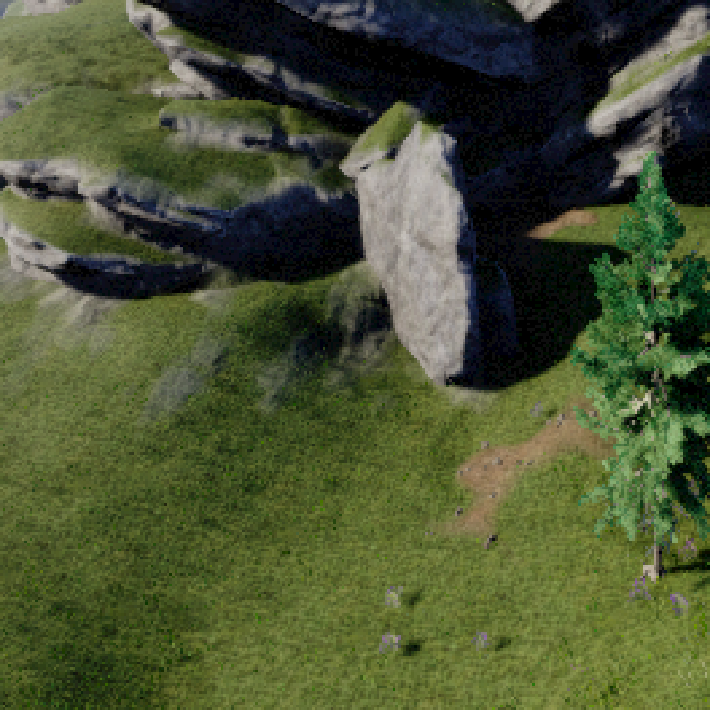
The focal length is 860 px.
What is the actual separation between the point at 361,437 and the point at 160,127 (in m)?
16.0

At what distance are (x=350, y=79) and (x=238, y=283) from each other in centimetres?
999

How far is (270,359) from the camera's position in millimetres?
33067

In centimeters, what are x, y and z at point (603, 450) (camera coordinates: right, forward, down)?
(774, 2628, 293)

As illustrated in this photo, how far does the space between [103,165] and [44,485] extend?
12.8 meters

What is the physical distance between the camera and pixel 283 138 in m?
36.5

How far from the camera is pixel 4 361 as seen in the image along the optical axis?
112ft

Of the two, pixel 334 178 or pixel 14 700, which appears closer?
pixel 14 700

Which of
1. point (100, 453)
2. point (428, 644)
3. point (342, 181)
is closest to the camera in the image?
point (428, 644)

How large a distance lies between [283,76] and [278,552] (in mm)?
19675

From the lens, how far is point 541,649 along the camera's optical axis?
21677mm

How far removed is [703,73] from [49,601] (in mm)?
27213

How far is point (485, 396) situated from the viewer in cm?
3083

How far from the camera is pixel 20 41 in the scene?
4696cm

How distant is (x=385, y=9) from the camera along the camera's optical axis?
107 feet

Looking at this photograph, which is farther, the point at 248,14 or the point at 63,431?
the point at 248,14

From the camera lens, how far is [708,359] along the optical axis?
53.6ft

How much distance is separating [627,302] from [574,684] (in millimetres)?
9302

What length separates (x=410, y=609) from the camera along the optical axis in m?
24.6

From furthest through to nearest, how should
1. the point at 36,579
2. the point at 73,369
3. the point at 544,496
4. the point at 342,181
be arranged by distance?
1. the point at 342,181
2. the point at 73,369
3. the point at 36,579
4. the point at 544,496

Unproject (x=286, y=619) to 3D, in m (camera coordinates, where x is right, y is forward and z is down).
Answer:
(-1.53, 25.73, 7.00)

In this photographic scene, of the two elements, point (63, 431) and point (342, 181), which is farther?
point (342, 181)

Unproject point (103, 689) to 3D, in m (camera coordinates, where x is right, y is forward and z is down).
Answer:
(-5.81, 24.83, 8.06)
